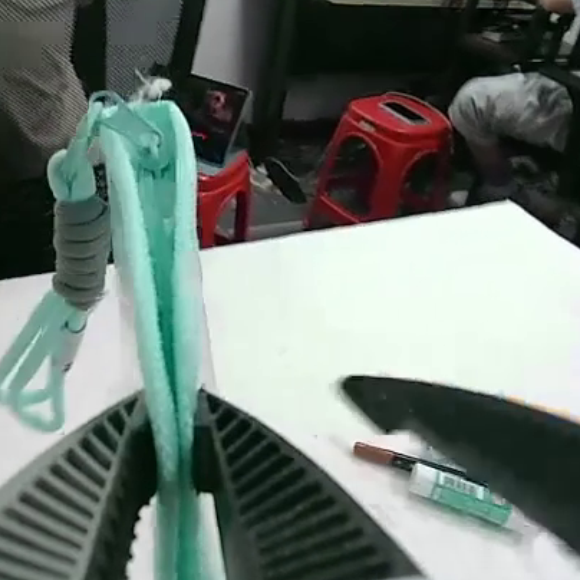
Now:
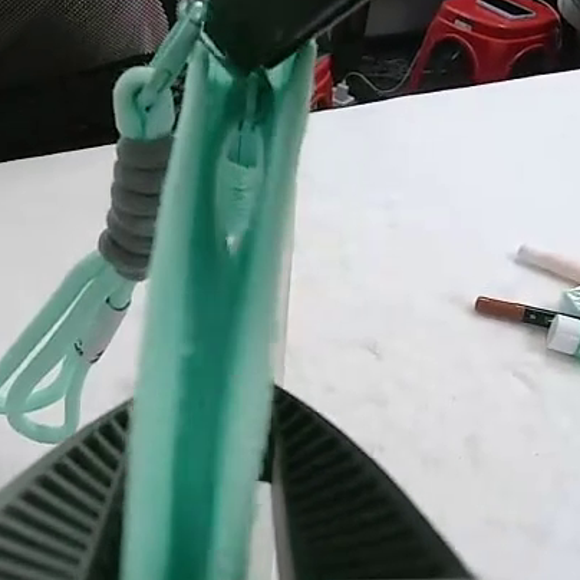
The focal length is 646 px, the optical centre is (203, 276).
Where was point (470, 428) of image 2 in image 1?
hidden
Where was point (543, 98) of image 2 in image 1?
[421, 240]
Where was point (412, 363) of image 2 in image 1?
hidden
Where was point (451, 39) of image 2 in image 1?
[357, 136]
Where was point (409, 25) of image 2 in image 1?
[322, 115]
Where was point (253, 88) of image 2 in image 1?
moved
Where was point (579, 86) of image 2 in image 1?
[451, 230]
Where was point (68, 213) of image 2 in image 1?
out of view
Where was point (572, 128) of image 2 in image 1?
[442, 272]
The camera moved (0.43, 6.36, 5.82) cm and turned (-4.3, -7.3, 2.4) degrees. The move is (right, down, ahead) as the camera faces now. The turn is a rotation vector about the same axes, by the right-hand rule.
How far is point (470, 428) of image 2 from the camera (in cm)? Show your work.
Match in image 1: hidden, so can't triangulate
Depth by eye ≈ 32.4 cm
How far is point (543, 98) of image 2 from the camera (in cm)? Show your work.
Match in image 1: (421, 240)
Lens distortion: small
Corrected for the turn = (421, 240) rotated by (4.3, 7.3, -2.4) degrees = (517, 176)
Disparity in y = 176 − 98 = 78 px
Pixels from centre = 176 − 276 = -100 px
Depth = (focal length × move down − pixels from centre × move ahead) / disparity = (646 × 6.36 − (-100) × 5.82) / 78 = (4108.56 − (-582)) / 78 = 4690.56 / 78 = 60.1 cm
